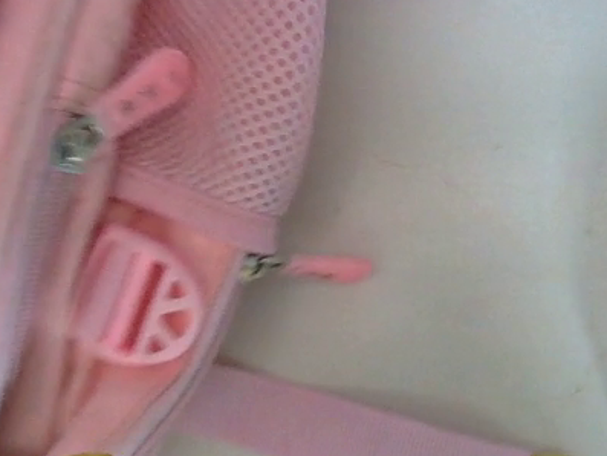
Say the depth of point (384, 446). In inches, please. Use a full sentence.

From the viewpoint of this photo, point (384, 446) is 7.1 in away.

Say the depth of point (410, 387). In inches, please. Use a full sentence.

From the viewpoint of this photo, point (410, 387) is 7.1 in away.

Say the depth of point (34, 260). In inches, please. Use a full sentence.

From the viewpoint of this photo, point (34, 260) is 6.1 in away.

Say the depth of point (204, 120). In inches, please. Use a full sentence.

From the viewpoint of this photo, point (204, 120) is 6.3 in away.

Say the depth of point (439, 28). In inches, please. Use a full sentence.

From the viewpoint of this photo, point (439, 28) is 7.5 in away.

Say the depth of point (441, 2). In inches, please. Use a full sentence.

From the viewpoint of this photo, point (441, 2) is 7.5 in away.

